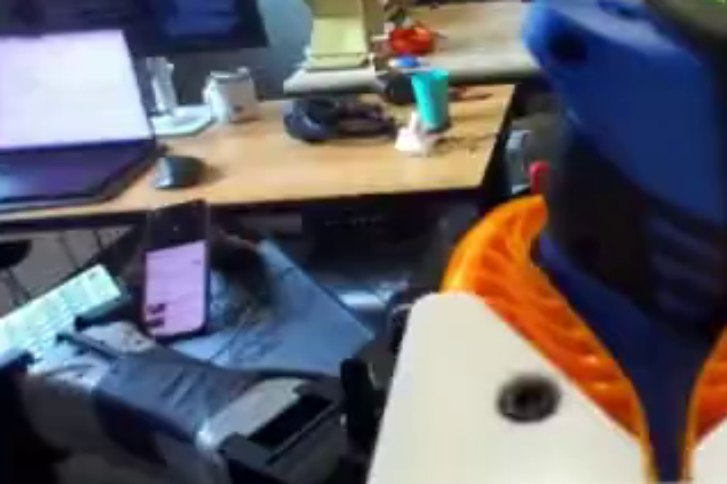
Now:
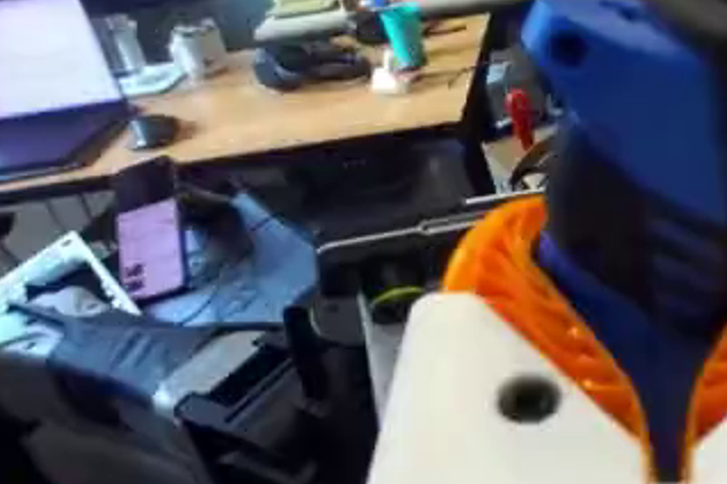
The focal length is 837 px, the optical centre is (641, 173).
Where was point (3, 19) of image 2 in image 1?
[50, 52]
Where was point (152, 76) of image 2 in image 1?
[183, 117]
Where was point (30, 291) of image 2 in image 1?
[79, 322]
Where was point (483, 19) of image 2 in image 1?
[509, 89]
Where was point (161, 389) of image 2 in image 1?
[204, 428]
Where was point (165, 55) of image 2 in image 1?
[198, 99]
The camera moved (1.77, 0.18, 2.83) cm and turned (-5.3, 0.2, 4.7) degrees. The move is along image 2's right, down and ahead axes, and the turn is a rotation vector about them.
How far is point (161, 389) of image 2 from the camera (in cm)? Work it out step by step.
Match in image 1: (204, 428)
Lens distortion: small
With the camera's turn undone = (204, 428) rotated by (5.3, -0.2, -4.7) degrees = (230, 380)
Parallax in x = 230 - 161 = 69 px
Pixels from centre = 230 - 641 = -411 px
Depth = (focal length * move right - pixels from centre * move ahead) / parallax = (837 * 1.77 - (-411) * 2.83) / 69 = (1481.49 - (-1163.13)) / 69 = 2644.62 / 69 = 38.3 cm
